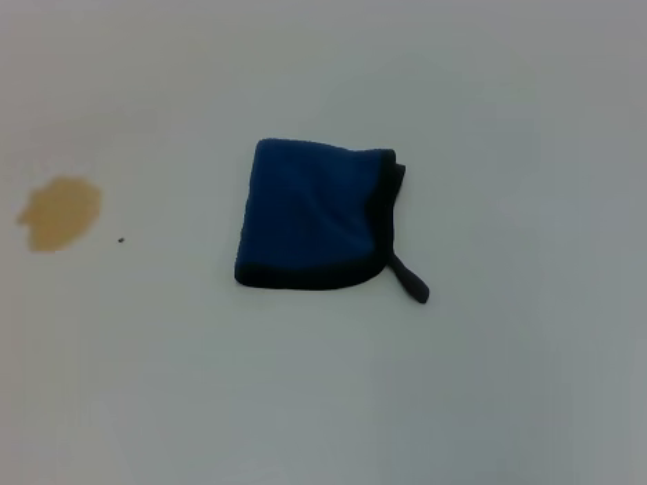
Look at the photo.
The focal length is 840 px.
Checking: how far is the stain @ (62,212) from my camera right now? ~0.600 m
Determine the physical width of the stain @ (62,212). ~0.058 m
